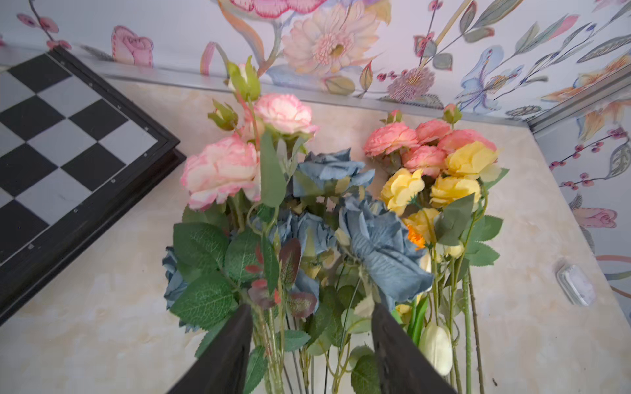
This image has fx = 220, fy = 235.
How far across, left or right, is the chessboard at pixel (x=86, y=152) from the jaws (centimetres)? Approximately 21.5 centimetres left.
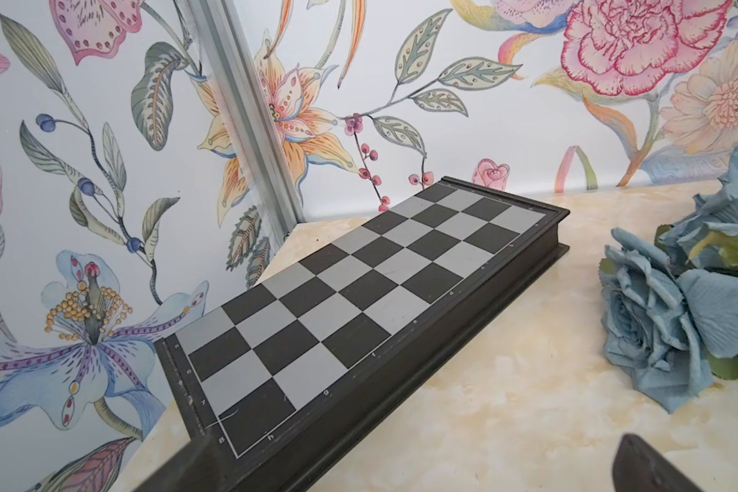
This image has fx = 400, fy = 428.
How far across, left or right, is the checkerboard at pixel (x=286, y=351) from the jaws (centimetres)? Approximately 8.9 centimetres left.
